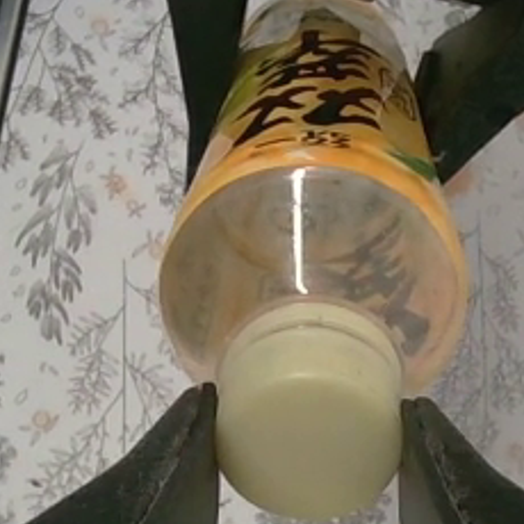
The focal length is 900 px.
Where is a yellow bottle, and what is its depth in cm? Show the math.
Position in the image: (310, 292)
Edge pixels: (183, 207), (462, 311)
Size in pixels = √((462 − 183)² + (311 − 207)²) = 298 px
Real size ≈ 5.7 cm
Depth = focal length × real size ÷ size in pixels = 900 × 5.7 ÷ 298 = 17.2 cm
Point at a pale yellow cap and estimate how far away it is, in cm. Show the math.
Position in the image: (310, 372)
Edge pixels: (309, 301), (309, 518)
Size in pixels = 518 − 301 = 217 px
Real size ≈ 3.5 cm
Depth = focal length × real size ÷ size in pixels = 900 × 3.5 ÷ 217 = 14.5 cm
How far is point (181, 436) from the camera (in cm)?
12.1
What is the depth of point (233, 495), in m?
0.456
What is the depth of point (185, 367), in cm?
17.9
